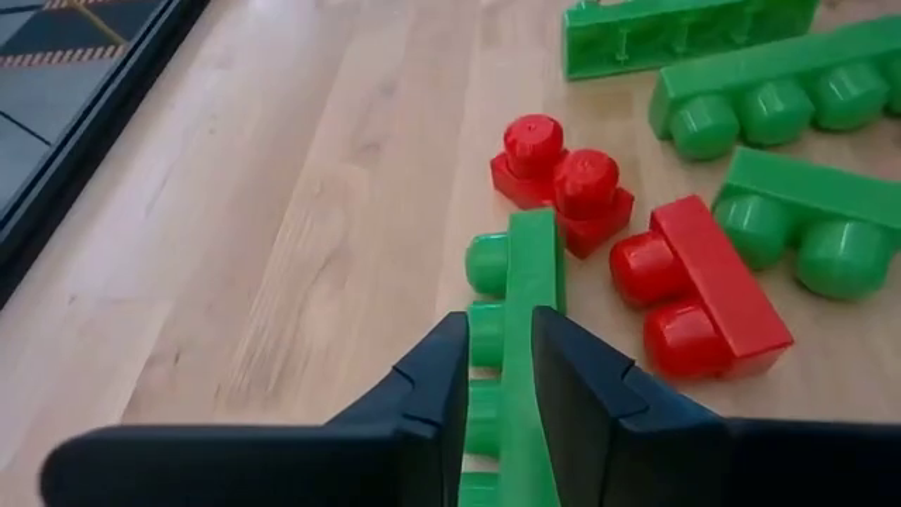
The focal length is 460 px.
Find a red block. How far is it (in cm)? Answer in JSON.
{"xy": [718, 335], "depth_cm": 14.9}
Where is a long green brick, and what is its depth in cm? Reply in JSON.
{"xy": [821, 78], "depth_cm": 20.4}
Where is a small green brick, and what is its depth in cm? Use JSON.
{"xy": [808, 206], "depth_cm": 16.6}
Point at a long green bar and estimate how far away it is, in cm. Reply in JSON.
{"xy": [514, 259], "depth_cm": 17.4}
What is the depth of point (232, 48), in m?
0.361
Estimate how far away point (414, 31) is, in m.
0.325
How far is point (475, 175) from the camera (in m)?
0.243
